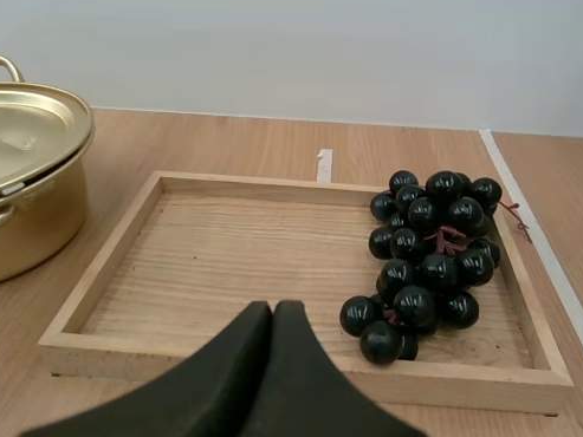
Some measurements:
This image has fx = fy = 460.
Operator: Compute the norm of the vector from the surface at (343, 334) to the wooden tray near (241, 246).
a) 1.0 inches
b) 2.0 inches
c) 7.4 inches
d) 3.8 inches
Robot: d)
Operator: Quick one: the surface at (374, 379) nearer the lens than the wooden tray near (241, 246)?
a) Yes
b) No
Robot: a)
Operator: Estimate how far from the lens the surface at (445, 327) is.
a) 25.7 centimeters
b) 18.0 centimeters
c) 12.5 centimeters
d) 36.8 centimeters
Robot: a)
